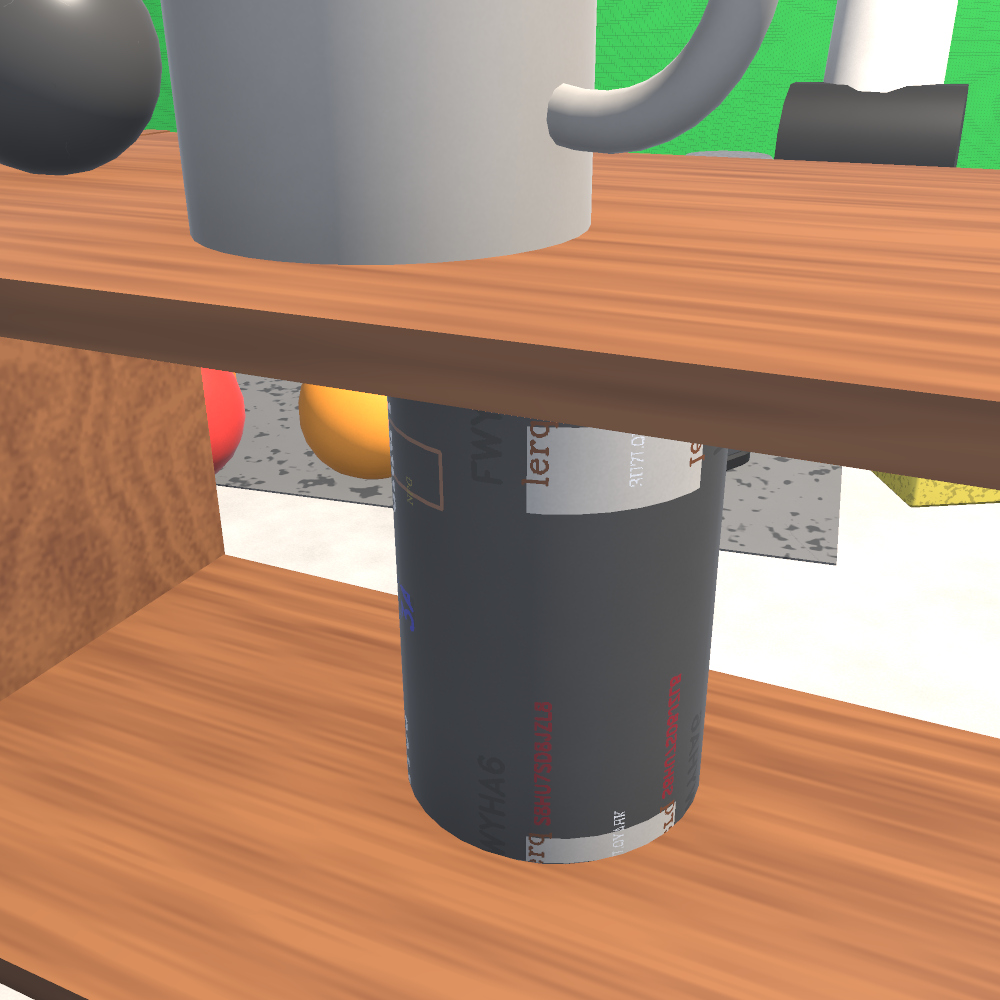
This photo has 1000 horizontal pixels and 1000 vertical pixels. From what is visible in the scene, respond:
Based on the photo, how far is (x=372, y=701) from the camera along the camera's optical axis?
34.9 cm

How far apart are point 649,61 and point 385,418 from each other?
138.86 inches

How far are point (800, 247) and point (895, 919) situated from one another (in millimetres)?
174

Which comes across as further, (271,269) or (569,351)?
(271,269)

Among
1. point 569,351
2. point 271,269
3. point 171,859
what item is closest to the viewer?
point 569,351

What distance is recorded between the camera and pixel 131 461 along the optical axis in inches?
15.21

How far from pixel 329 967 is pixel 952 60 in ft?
12.474

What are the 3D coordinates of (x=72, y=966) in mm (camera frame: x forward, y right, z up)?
(252, -101, -111)

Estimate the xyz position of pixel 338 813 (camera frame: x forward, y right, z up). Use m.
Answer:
(0.300, -0.045, -0.088)

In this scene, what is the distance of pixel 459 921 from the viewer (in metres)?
0.264

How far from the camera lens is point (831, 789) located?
0.307m

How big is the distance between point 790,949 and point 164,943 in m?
0.151

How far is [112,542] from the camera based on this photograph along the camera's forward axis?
38.5 cm

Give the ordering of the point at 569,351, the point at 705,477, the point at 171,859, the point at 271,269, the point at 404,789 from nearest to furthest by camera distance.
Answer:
the point at 569,351
the point at 271,269
the point at 705,477
the point at 171,859
the point at 404,789

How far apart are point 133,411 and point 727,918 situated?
0.261m

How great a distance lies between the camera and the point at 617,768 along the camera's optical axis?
264mm

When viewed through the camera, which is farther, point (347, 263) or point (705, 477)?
point (705, 477)

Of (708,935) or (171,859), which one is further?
(171,859)

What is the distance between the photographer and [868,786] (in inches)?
12.14

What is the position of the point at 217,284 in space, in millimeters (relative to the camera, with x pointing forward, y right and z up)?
(161, -43, 33)

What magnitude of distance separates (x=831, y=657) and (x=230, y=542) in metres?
0.260

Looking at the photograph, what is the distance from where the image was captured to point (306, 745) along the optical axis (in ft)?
1.076

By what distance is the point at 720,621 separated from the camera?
0.411 m
